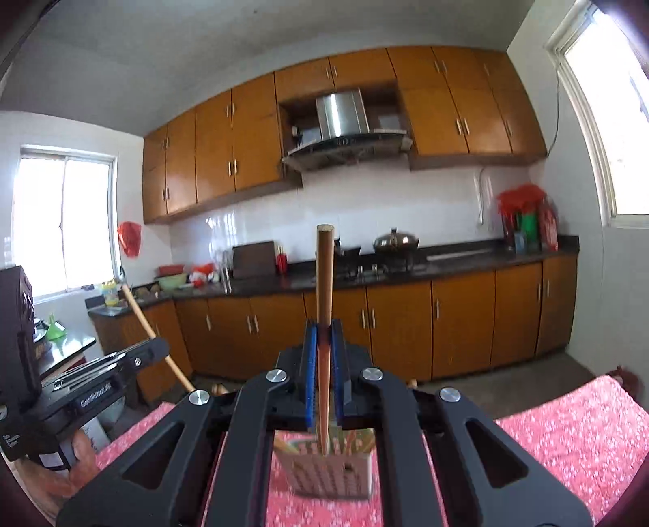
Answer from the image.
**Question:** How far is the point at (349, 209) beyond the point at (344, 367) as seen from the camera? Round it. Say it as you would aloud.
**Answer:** One hundred eighty-two centimetres

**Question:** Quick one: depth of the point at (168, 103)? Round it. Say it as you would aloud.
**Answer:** One hundred eighty-one centimetres

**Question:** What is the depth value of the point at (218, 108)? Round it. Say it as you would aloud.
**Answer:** One hundred sixty-seven centimetres

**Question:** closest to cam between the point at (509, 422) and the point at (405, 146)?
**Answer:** The point at (509, 422)

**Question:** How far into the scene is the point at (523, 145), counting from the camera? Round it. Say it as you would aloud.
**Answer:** One hundred twenty centimetres

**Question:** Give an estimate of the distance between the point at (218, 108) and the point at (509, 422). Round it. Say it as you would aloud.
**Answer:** Two hundred forty-six centimetres

